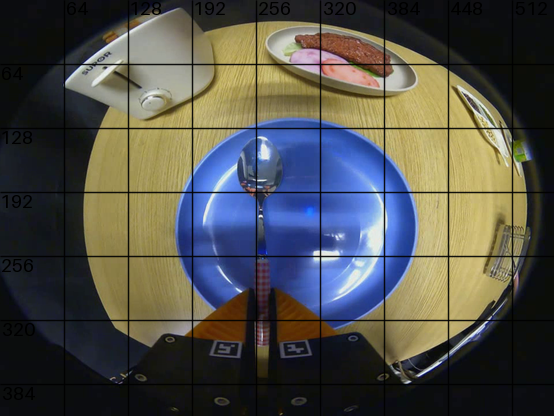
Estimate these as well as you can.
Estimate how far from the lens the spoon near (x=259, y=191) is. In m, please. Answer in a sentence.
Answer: I'd say 0.159 metres.
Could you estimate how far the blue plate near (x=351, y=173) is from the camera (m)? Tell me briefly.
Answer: Depth: 0.158 metres.
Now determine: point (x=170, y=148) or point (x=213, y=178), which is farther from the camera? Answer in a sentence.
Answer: Point (x=170, y=148) is the farther one.
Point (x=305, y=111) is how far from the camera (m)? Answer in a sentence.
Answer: It's 0.173 metres away.
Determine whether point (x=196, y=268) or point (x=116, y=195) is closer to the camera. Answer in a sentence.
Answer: Point (x=196, y=268) sits closer.
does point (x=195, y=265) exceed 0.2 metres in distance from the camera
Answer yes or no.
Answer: No
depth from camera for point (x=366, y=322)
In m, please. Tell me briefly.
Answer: 0.162 metres or so.
